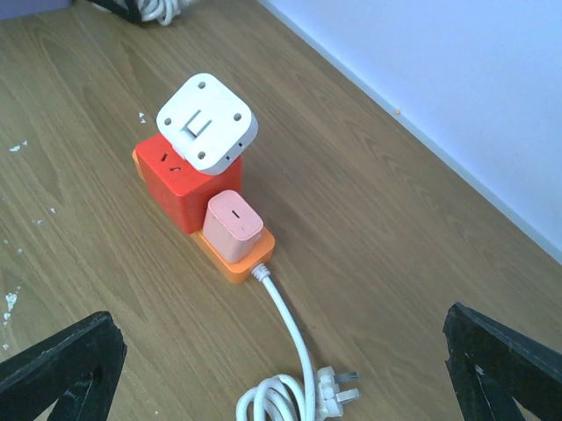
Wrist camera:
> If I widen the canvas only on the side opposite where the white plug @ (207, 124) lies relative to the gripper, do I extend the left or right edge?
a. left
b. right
b
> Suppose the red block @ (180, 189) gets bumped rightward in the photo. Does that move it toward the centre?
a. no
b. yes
b
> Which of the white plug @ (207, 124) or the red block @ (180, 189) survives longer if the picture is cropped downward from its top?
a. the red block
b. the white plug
a
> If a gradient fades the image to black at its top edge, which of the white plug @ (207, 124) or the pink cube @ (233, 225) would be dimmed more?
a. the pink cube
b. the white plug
b
